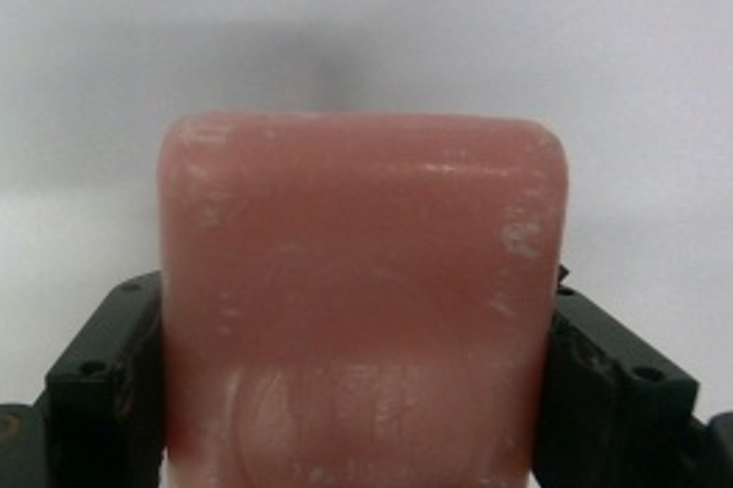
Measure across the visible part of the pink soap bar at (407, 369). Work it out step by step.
Real span ≈ 4.7 cm
Opposite edges: (168, 369), (539, 369)
Span in the image = 539 - 168 = 371 px
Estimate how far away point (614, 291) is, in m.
0.141
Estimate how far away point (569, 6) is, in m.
0.124
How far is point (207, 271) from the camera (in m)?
0.069
